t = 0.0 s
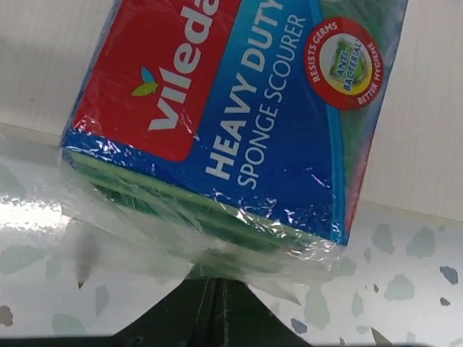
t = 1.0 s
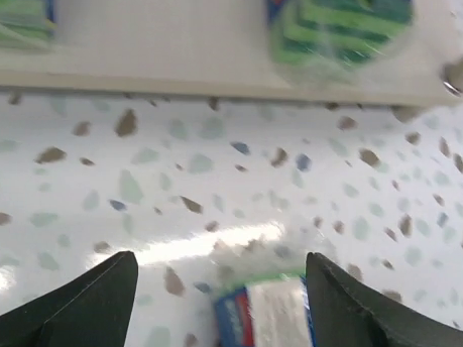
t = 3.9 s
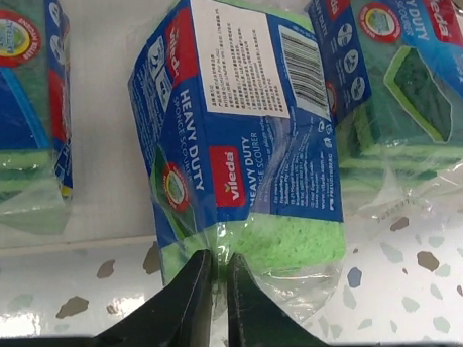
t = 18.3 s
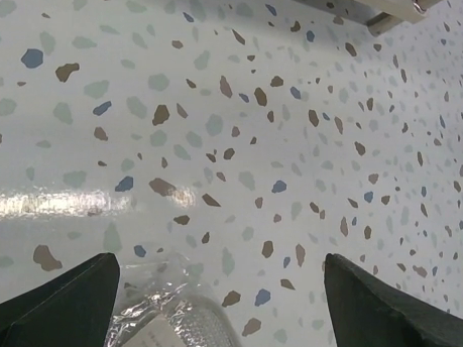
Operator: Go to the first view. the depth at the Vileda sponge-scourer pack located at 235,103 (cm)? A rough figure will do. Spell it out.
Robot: ten centimetres
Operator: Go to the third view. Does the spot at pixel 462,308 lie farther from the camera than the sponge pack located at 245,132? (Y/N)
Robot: Y
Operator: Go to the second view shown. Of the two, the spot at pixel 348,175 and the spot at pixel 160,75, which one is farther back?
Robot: the spot at pixel 348,175
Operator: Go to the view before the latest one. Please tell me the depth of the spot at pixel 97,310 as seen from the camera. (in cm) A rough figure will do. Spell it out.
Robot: twenty-four centimetres
